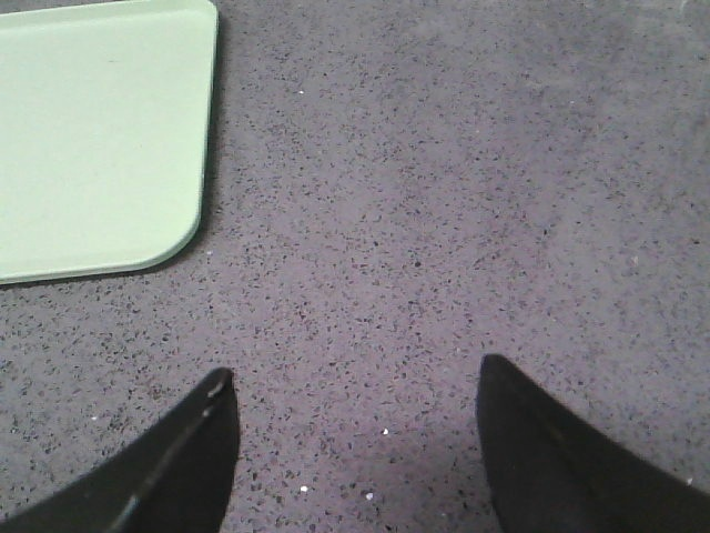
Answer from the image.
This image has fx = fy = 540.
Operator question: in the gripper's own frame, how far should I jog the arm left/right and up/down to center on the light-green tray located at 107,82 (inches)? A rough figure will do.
Move 7in left and 2in up.

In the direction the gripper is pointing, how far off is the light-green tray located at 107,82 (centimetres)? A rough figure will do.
Roughly 32cm ahead of the tips.

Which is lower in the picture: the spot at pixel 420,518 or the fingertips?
The spot at pixel 420,518 is lower in the picture.

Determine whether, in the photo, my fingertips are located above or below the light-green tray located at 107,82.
In the photo, the fingertips are below the light-green tray located at 107,82.

